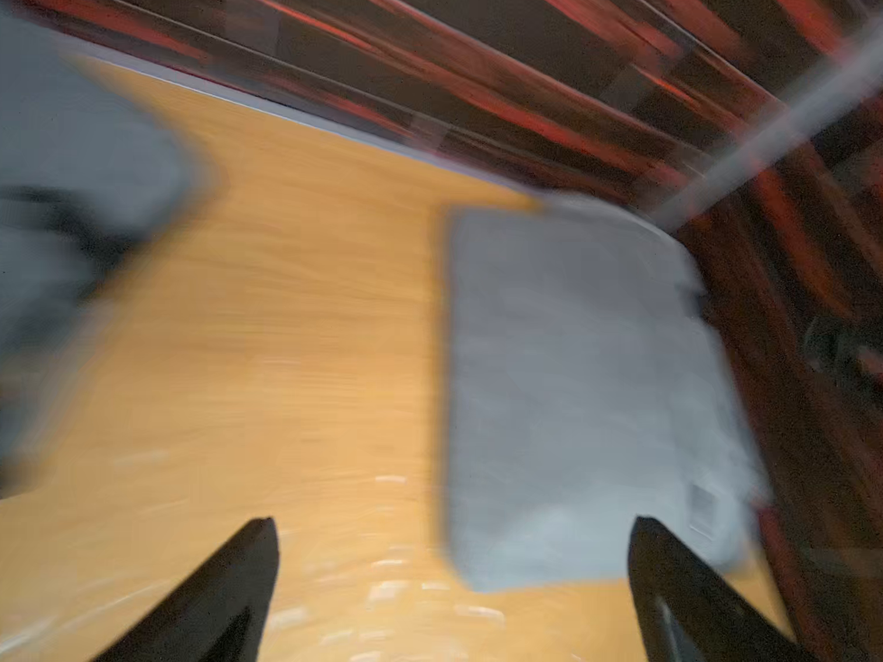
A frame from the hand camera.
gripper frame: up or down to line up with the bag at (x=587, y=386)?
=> down
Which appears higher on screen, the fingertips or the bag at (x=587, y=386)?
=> the bag at (x=587, y=386)
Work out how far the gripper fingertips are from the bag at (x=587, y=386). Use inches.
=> around 15.0 in
